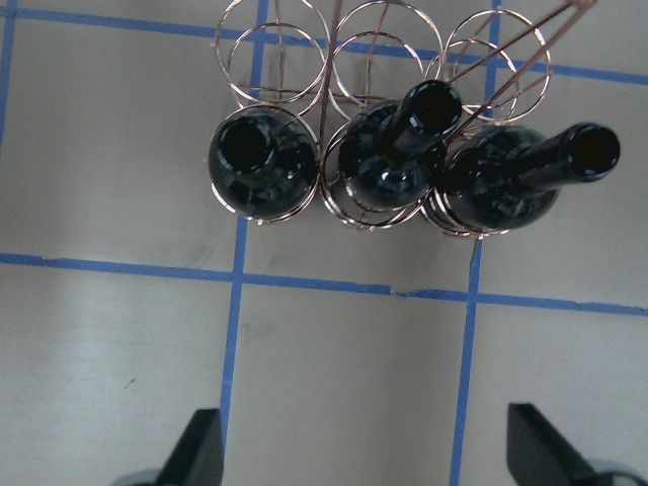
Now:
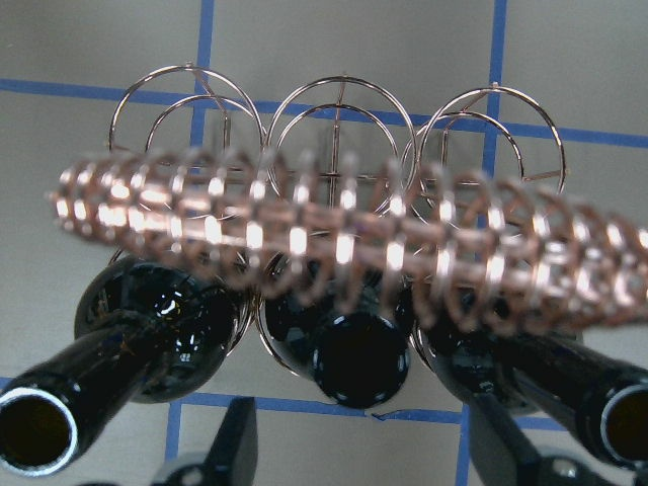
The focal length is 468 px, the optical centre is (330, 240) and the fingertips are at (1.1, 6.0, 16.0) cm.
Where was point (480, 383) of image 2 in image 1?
[493, 201]
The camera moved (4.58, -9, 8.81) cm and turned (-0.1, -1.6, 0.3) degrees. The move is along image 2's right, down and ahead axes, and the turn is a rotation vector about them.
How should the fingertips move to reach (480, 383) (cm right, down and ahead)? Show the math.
In image 1: (493, 201)
Lens distortion: small
Corrected for the turn = (493, 201) rotated by (0.1, 1.6, -0.3) degrees = (508, 199)
Shift in y = 199 − 383 = -184 px
Pixels from centre = 199 − 240 = -41 px
Depth = (focal length × move down − pixels from centre × move ahead) ÷ shift = (468 × (-9) − (-41) × 8.81) ÷ (-184) = (-4212 − (-361.21)) ÷ (-184) = -3850.79 ÷ (-184) = 20.9 cm
Right of the camera = (x − centre x) × depth ÷ focal length = (480 − 330) × 20.9 ÷ 468 = 6.7 cm
Down from the camera = (y − centre y) × depth ÷ focal length = (383 − 240) × 20.9 ÷ 468 = 6.4 cm
From the fingertips = (right, down, depth) − fingertips = (6.7, 6.4, 20.9) − (1.1, 6.0, 16.0) = (5.6, 0.4, 4.9) cm
Between the fingers? no
